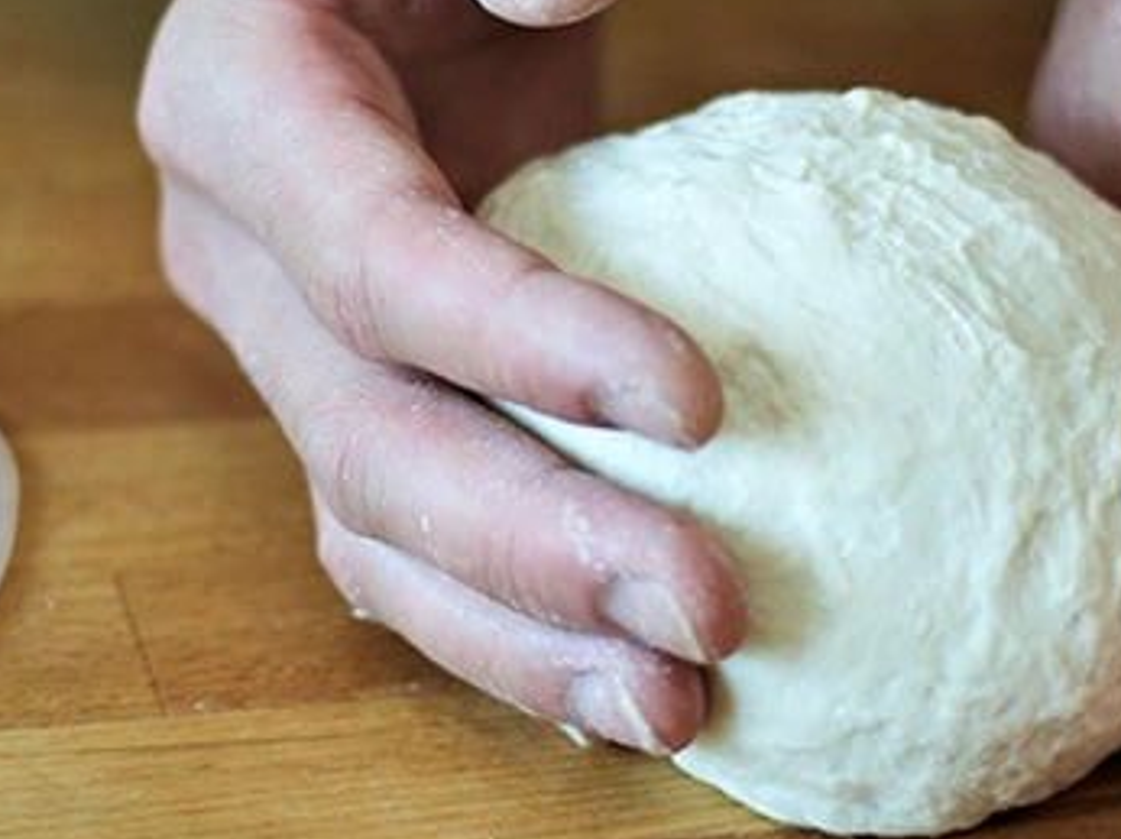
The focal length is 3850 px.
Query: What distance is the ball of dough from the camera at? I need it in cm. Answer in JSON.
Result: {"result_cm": 65.0}
